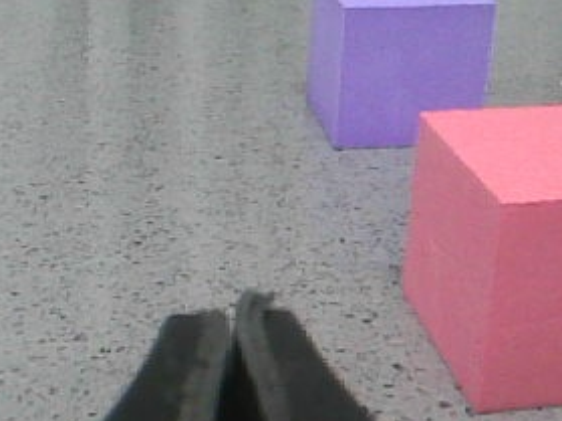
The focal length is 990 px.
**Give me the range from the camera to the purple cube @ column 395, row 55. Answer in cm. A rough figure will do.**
39

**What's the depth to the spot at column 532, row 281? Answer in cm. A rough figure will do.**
24

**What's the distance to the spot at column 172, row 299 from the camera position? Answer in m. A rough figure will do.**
0.30

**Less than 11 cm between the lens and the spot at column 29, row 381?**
no

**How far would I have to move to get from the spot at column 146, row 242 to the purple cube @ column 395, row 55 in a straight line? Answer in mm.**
130

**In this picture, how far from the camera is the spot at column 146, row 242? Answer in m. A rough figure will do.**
0.33

